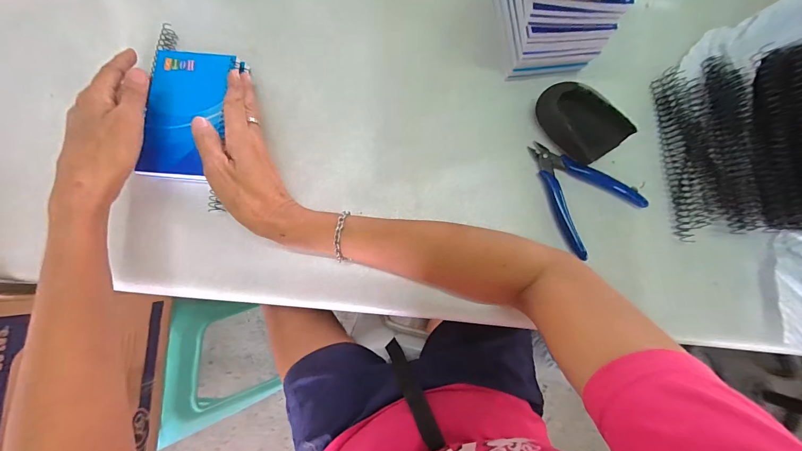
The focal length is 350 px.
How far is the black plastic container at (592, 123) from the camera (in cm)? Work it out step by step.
Edges: (547, 88), (610, 150)
Real size ≈ 9.2 cm
Size in the image = √((610 − 547)² + (150 − 88)²) = 88 px
Distance from the camera = focal length × real size / size in the image = 350 × 9.2 / 88 = 36.6 cm
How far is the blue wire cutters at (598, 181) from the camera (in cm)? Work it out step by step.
Edges: (528, 147), (648, 206)
Real size ≈ 13.5 cm
Size in the image = √((648 − 528)² + (206 − 147)²) = 134 px
Distance from the camera = focal length × real size / size in the image = 350 × 13.5 / 134 = 35.3 cm
